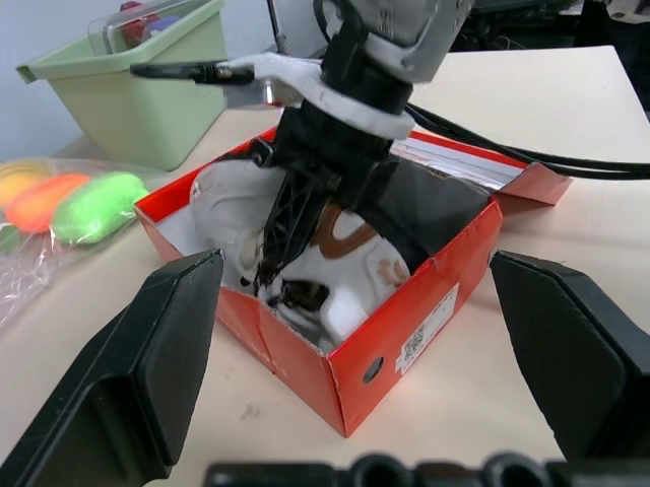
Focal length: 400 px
Question: What's the additional depth of pixel 134,260 compared with the shoebox @ 406,336? Measure in inches.
Answer: 6 inches more distance.

Question: Does pixel 374,166 or pixel 177,341 sit farther from the camera?
Answer: Pixel 374,166, by depth.

Question: Next: depth of pixel 226,337 minus depth of pixel 527,351. Measure in inches.
Answer: Pixel 226,337 is 8 inches farther back.

Question: Give the depth of pixel 42,206 relative to the camera. Measure in inches.
Answer: Its depth is about 16 inches.

Question: What's the distance from my viewpoint to pixel 442,294? Measure in inches.
Answer: It's about 9 inches away.

Question: Please give distance of the shoebox @ 406,336 from pixel 527,351. Measure in inches.
Answer: Estimated: 5 inches.

